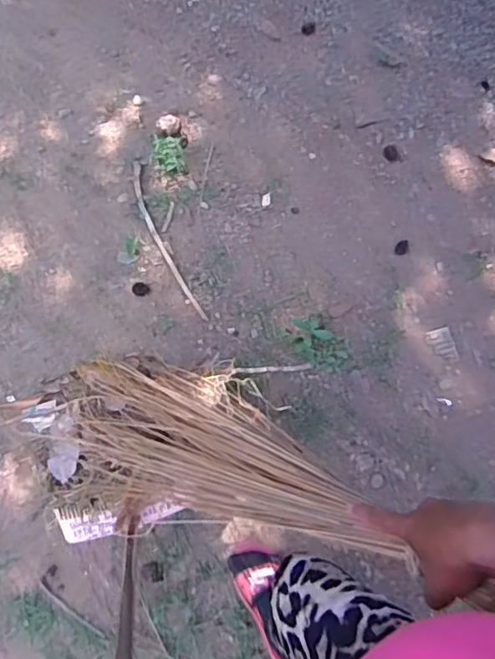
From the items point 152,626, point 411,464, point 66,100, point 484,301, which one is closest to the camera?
point 152,626

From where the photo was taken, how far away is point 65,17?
188.3 centimetres

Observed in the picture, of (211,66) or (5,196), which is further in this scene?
(211,66)

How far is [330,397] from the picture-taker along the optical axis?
1432 mm

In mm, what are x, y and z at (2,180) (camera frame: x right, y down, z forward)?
(-691, -419, 1648)

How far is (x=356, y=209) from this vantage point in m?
1.630

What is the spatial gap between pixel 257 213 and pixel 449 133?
24.78 inches

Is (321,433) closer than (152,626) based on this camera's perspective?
No

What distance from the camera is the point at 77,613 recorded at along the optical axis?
1.278 metres

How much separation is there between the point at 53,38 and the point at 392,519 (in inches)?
73.24

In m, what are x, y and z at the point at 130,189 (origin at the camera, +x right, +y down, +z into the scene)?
(-0.328, -0.392, 1.631)

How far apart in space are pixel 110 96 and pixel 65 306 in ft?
2.242

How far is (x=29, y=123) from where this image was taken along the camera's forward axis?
172.4 cm

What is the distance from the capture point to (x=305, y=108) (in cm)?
174.6

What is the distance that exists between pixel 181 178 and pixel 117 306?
1.376 ft

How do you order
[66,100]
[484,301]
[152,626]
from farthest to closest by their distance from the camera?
1. [66,100]
2. [484,301]
3. [152,626]

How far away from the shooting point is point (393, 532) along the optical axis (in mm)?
557

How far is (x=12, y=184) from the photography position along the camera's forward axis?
5.392 feet

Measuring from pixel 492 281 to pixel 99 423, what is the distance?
110.1cm

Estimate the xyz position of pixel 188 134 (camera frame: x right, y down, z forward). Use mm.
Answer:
(-170, -562, 1683)

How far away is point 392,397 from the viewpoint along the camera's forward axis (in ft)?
4.729

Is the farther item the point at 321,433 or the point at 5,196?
the point at 5,196

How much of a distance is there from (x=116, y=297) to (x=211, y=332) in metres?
0.272
